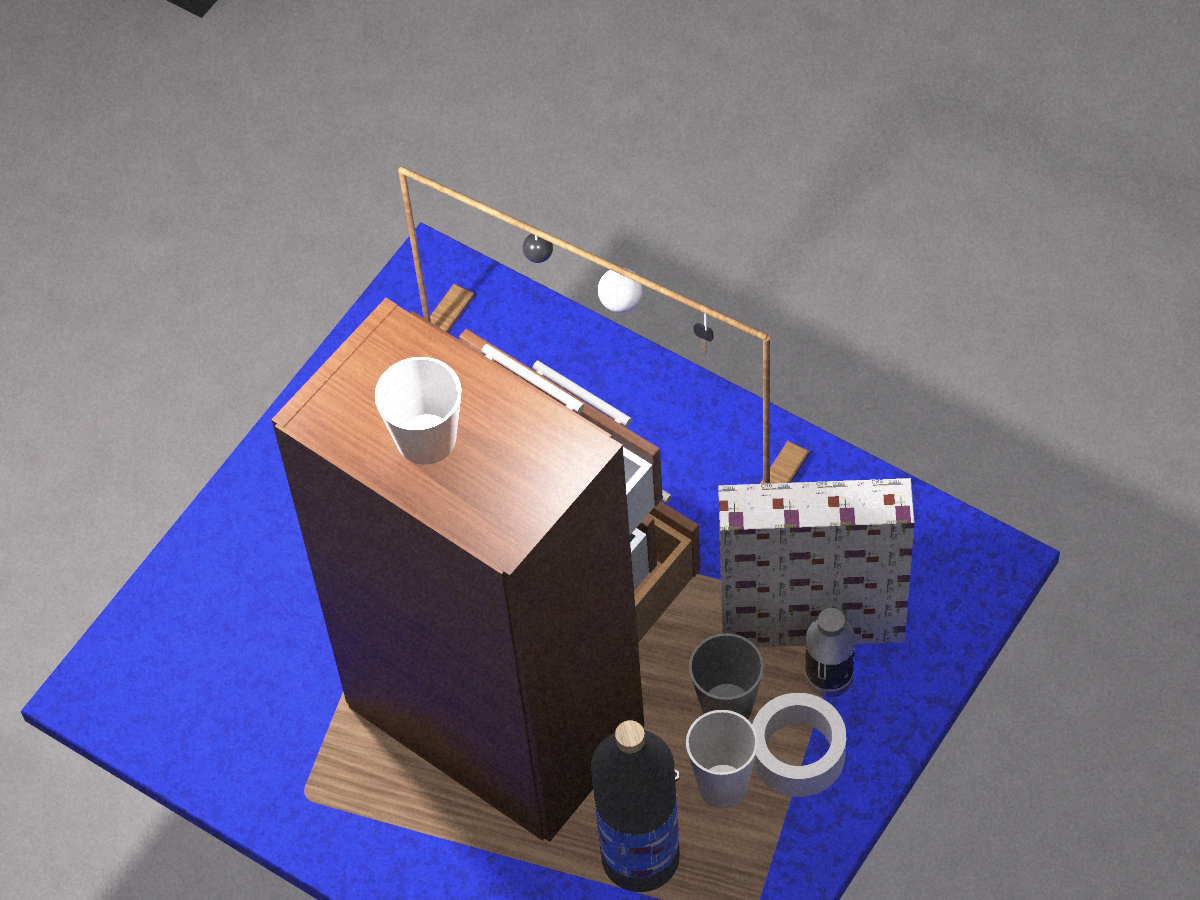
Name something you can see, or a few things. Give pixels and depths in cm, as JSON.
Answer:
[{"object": "cup", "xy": [420, 408], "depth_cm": 294.8}, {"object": "bottle", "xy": [830, 654], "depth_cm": 338.2}]

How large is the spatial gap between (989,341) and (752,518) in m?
1.460

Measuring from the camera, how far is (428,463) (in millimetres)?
2928

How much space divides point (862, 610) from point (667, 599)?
0.762ft

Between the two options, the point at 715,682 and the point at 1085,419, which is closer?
the point at 715,682

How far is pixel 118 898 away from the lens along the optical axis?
423.1cm

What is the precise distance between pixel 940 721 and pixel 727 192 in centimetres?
156.2

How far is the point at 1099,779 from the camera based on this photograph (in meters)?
4.255

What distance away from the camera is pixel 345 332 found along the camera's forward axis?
376.3 centimetres

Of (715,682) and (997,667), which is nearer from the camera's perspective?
(715,682)

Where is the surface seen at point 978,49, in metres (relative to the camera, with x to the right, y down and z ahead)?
(0.621, -0.657, 4.944)

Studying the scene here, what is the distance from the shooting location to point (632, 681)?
3337 millimetres

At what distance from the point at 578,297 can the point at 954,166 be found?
64.5 cm

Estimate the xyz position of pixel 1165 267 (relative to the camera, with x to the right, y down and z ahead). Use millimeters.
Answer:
(882, -285, 4703)

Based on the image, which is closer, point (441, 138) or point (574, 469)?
point (574, 469)

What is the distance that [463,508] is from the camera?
2.903 metres

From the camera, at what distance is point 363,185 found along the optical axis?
15.941ft

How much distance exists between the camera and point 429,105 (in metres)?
4.937
